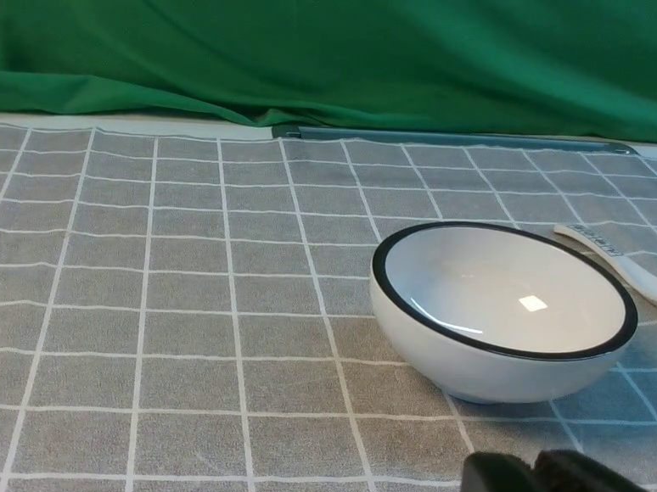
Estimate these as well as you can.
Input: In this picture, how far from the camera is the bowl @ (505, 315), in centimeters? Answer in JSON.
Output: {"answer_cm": 36.8}
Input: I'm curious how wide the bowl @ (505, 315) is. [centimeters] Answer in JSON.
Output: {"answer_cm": 11.0}
